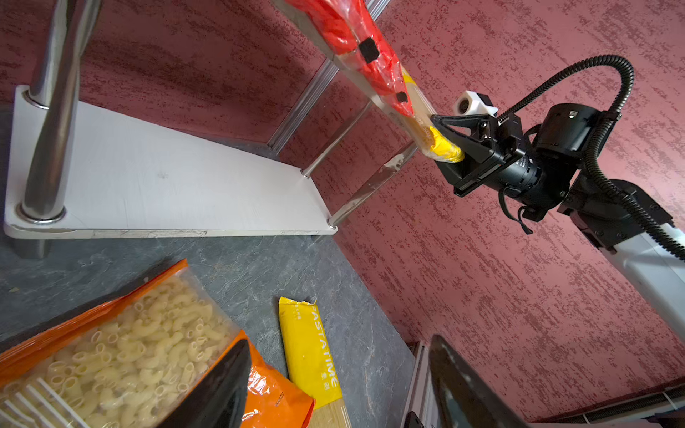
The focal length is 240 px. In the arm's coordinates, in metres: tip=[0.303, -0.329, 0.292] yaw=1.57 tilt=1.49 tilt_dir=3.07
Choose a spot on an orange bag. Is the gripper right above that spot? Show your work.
Orange bag: at (279, 406)
Spot straight below the gripper: below the picture
Gap right in the picture ≈ 0.113 m
Gap up in the picture ≈ 0.077 m
Picture right, in the arm's axes = (cos(yaw), sin(yaw)) = (cos(1.57), sin(1.57)) = (0.001, 1.000)
Picture up, in the arm's axes = (-sin(yaw), cos(yaw)) = (-1.000, 0.001)
Move = gap right × picture right + gap up × picture up = 0.113 × (0.001, 1.000) + 0.077 × (-1.000, 0.001) = (-0.077, 0.113) m
New position = tip + move = (0.303, -0.329) + (-0.077, 0.113) = (0.226, -0.216) m
Distance to move = √((-0.077)² + 0.113²) = 0.137 m
Lined up (within 0.02 m)? 0.137 ≥ 0.02, so no
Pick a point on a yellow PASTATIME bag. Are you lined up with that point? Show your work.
Yellow PASTATIME bag: at (305, 342)
Spot straight below the gripper: below the picture
Gap right in the picture ≈ 0.150 m
Gap up in the picture ≈ 0.174 m
Picture right, in the arm's axes = (cos(yaw), sin(yaw)) = (cos(1.57), sin(1.57)) = (0.001, 1.000)
Picture up, in the arm's axes = (-sin(yaw), cos(yaw)) = (-1.000, 0.001)
Move = gap right × picture right + gap up × picture up = 0.150 × (0.001, 1.000) + 0.174 × (-1.000, 0.001) = (-0.174, 0.150) m
New position = tip + move = (0.303, -0.329) + (-0.174, 0.150) = (0.129, -0.179) m
Distance to move = √((-0.174)² + 0.150²) = 0.230 m
Lined up (within 0.02 m)? 0.230 ≥ 0.02, so no
